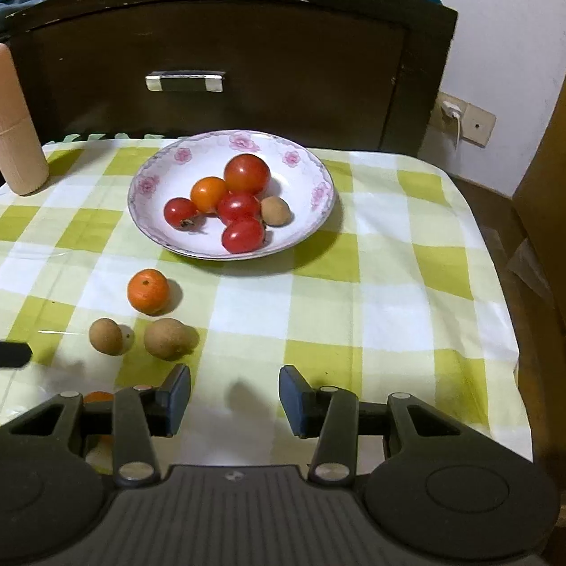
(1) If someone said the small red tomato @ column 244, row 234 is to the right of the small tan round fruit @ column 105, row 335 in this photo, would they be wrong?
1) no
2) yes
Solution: 1
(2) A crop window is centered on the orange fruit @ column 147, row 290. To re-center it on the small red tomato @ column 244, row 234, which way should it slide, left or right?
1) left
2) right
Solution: 2
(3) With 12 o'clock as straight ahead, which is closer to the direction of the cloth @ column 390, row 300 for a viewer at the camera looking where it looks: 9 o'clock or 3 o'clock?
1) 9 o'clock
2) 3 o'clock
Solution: 2
